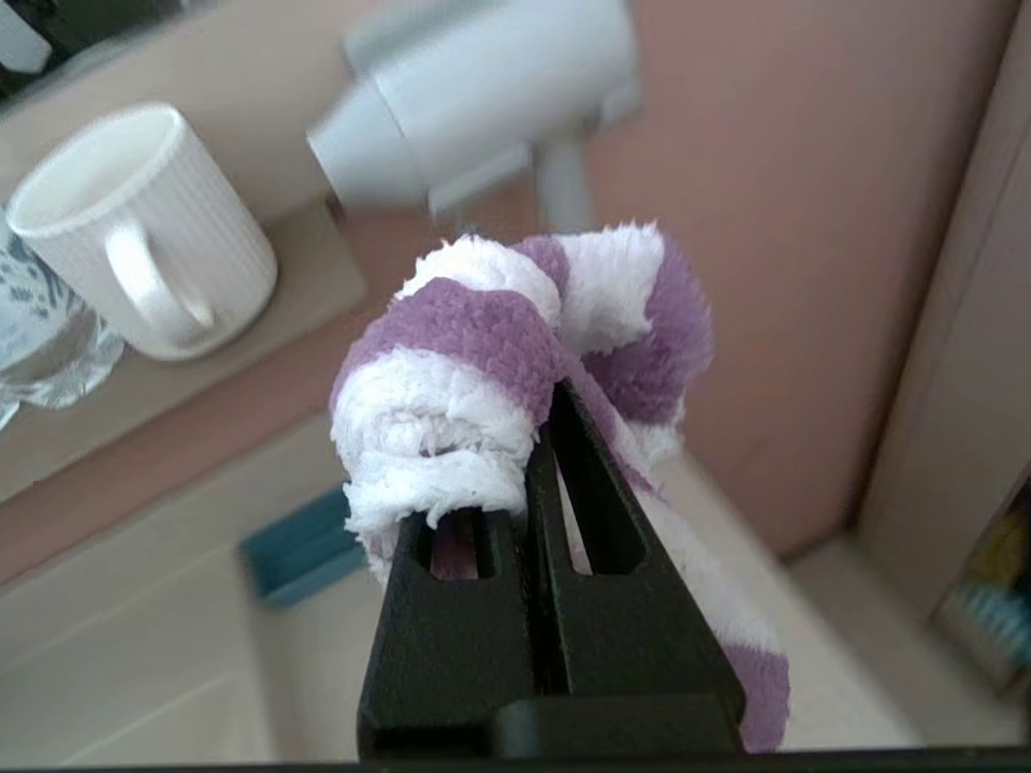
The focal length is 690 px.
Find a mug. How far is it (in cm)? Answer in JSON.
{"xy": [128, 213], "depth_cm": 28.1}
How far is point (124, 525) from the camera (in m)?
0.559
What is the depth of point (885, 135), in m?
0.603
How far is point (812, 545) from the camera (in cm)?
123.1
